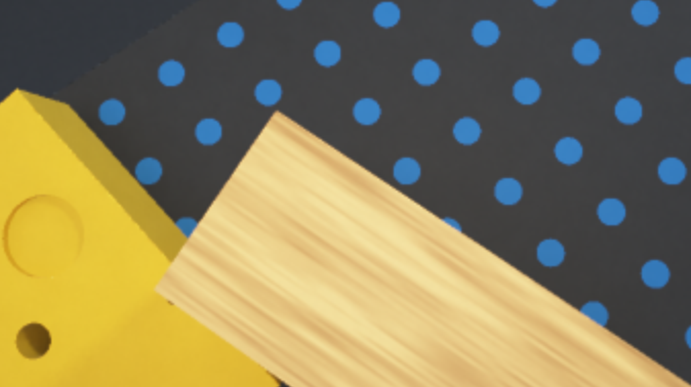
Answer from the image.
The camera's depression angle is 85 degrees.
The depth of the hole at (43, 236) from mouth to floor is 3 mm.
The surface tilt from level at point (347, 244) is 0 degrees.
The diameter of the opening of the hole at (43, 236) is 37 mm.
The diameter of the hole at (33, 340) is 16 mm.
